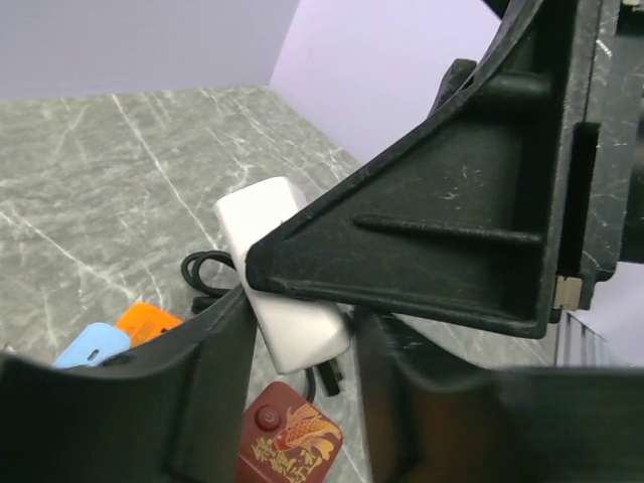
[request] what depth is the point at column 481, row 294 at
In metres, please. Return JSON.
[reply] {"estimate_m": 0.107}
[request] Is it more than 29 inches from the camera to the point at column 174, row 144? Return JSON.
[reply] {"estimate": false}
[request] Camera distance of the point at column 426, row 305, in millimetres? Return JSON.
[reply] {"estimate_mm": 106}
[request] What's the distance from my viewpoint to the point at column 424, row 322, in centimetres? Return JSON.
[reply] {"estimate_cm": 49.5}
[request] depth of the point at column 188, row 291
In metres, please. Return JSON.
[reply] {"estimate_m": 0.373}
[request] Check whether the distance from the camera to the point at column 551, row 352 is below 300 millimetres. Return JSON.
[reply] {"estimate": false}
